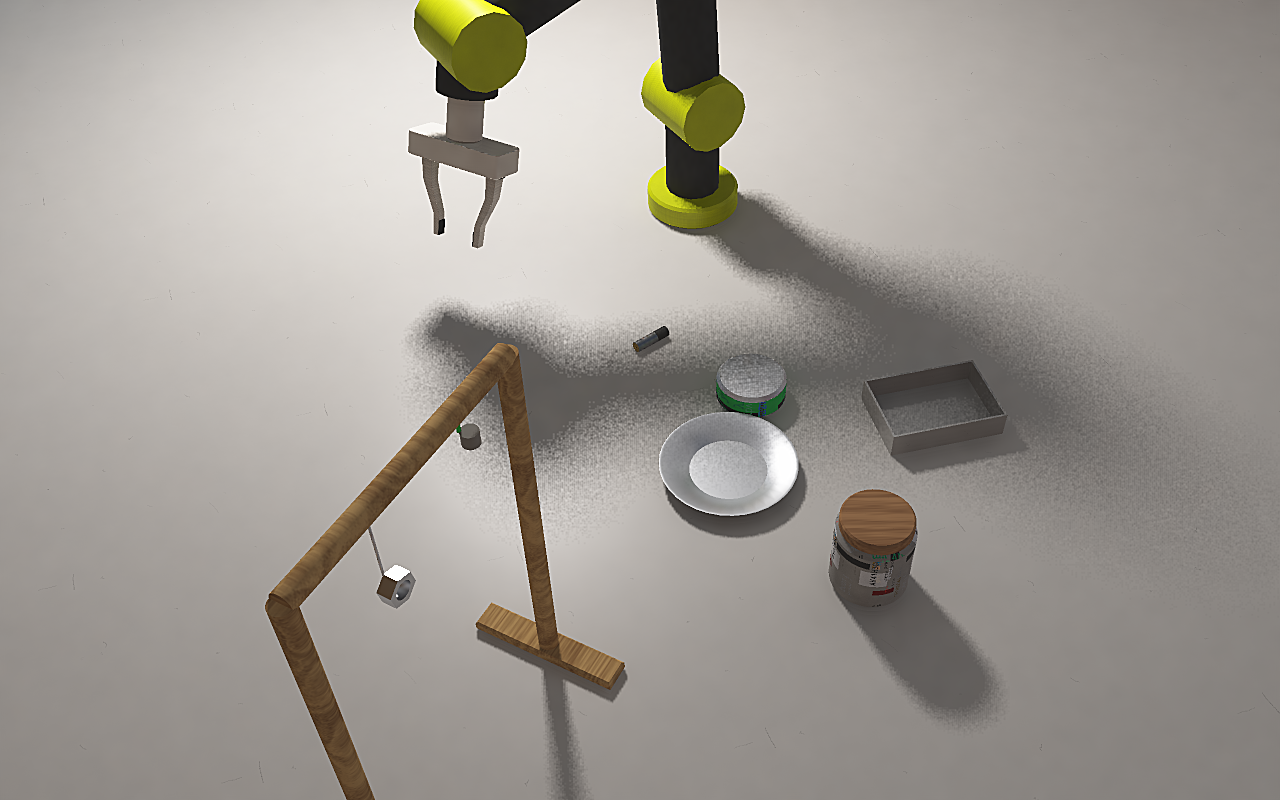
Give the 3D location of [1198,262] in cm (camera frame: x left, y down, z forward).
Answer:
(-76.0, -18.7, 164.2)

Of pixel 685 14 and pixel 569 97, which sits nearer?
pixel 685 14

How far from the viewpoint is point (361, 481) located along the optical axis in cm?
140.7

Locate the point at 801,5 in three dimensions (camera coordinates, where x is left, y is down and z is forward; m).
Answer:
(-0.293, -0.717, 2.192)

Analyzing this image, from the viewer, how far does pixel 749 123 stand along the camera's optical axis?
192.1cm

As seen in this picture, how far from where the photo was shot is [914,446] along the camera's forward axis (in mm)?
1408

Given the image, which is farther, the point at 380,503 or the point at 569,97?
the point at 569,97

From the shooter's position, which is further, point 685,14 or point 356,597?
point 685,14

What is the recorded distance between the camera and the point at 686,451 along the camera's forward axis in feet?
4.637

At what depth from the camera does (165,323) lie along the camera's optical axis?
161.8 cm

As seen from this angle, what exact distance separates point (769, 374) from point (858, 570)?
32.4 cm

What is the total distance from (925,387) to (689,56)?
52.2 centimetres

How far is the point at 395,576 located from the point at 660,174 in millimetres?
1016

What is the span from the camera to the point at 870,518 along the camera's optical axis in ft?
3.984

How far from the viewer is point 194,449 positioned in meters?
1.452

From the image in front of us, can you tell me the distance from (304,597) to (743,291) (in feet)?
3.136

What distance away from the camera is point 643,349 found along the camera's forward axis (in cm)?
154.9
